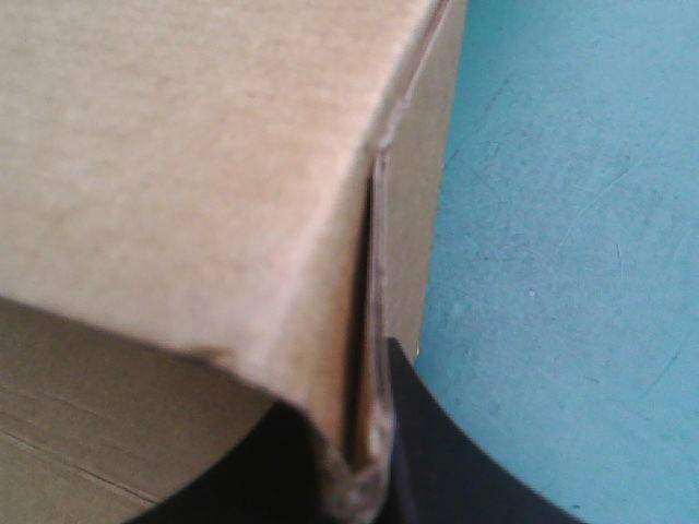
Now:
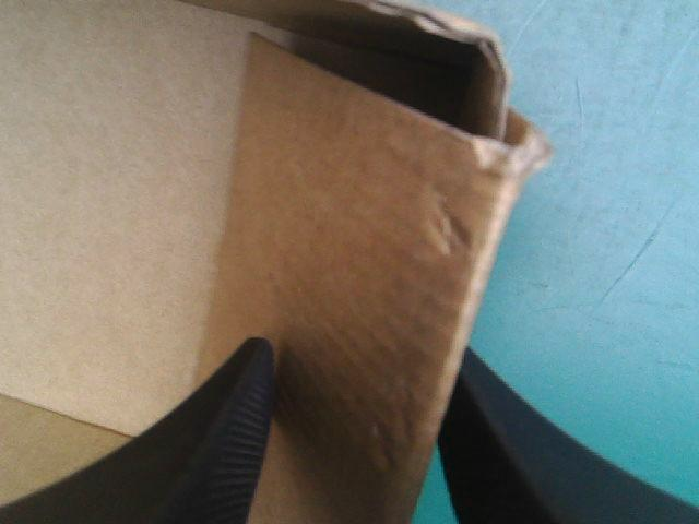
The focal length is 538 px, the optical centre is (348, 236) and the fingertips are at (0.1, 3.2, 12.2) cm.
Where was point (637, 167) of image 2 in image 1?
[661, 305]
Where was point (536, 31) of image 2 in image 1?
[590, 214]
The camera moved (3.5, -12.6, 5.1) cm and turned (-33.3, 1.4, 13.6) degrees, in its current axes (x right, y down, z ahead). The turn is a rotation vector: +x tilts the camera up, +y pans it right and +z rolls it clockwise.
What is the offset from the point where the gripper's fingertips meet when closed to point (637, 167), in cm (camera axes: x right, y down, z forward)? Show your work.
Match in image 1: (661, 305)
Lens distortion: small
Corrected for the turn = (661, 305) rotated by (33.3, -1.4, -13.6) degrees = (656, -112)
Disparity in y = -112 - 167 = -279 px
Pixels from centre = -112 - 236 = -348 px
Depth = (focal length × move down - pixels from centre × move ahead) / disparity = (538 × (-12.6) - (-348) × 5.1) / (-279) = (-6778.8 - (-1774.8)) / (-279) = -5004 / (-279) = 17.9 cm
Right of the camera = (x - centre x) × depth / focal length = (637 - 348) × 17.9 / 538 = 9.6 cm
Down from the camera = (y - centre y) × depth / focal length = (167 - 236) × 17.9 / 538 = -2.3 cm
Offset = (right, down, depth) - fingertips = (9.6, -2.3, 17.9) - (0.1, 3.2, 12.2) = (9.5, -5.5, 5.7) cm
Between the fingers? no
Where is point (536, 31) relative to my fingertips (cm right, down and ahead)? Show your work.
Match in image 1: (590, 214)
Lens distortion: small
Corrected for the turn = (590, 214) rotated by (33.3, -1.4, -13.6) degrees = (578, -223)
Disparity in y = -223 - 31 = -254 px
Pixels from centre = -223 - 236 = -459 px
Depth = (focal length × move down - pixels from centre × move ahead) / disparity = (538 × (-12.6) - (-459) × 5.1) / (-254) = (-6778.8 - (-2340.9)) / (-254) = -4437.9 / (-254) = 17.5 cm
Right of the camera = (x - centre x) × depth / focal length = (536 - 348) × 17.5 / 538 = 6.1 cm
Down from the camera = (y - centre y) × depth / focal length = (31 - 236) × 17.5 / 538 = -6.7 cm
Offset = (right, down, depth) - fingertips = (6.1, -6.7, 17.5) - (0.1, 3.2, 12.2) = (6.0, -9.9, 5.3) cm
Between the fingers? no
